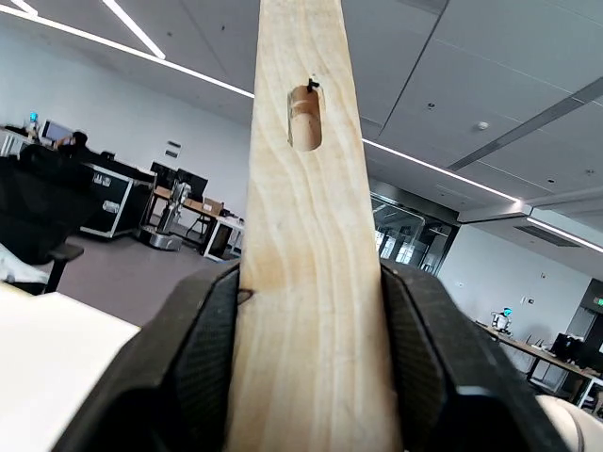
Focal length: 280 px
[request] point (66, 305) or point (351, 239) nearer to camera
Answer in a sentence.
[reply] Point (351, 239) is the nearer one.
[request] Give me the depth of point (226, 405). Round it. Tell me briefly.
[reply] Around 7 centimetres.
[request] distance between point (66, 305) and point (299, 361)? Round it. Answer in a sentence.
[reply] I'd say 77 centimetres.
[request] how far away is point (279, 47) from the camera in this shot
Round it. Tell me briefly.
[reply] Estimated at 11 centimetres.
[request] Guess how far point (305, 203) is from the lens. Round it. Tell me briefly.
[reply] Around 9 centimetres.
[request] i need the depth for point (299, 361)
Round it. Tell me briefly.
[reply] 7 centimetres.
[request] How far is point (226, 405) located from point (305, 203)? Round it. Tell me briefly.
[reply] Straight line: 6 centimetres.
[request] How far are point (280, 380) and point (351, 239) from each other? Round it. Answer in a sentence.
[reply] It's about 4 centimetres.
